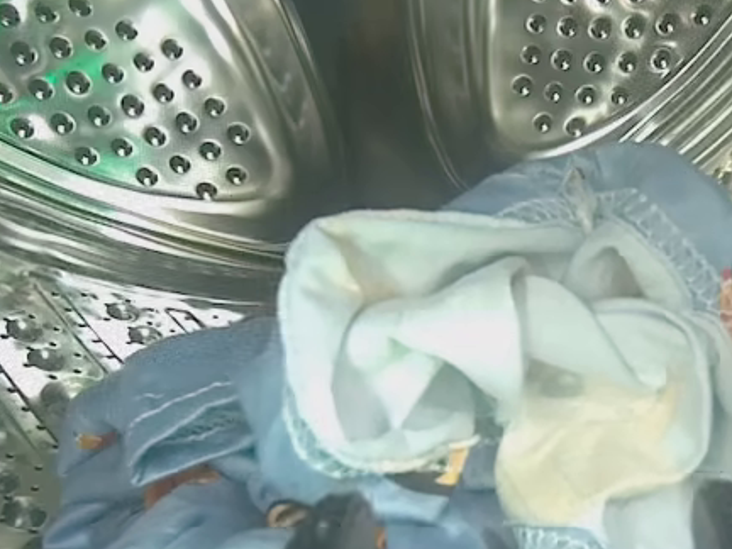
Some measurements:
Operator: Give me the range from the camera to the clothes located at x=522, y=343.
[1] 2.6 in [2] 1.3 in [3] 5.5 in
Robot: 3
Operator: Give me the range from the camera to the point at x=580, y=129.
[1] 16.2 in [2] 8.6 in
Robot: 1
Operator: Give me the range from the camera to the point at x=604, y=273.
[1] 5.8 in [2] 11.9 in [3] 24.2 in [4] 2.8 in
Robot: 1
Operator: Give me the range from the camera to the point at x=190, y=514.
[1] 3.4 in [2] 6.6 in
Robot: 2
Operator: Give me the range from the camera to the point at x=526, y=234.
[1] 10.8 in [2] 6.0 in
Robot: 2
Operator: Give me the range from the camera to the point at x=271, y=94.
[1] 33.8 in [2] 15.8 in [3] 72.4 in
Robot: 2
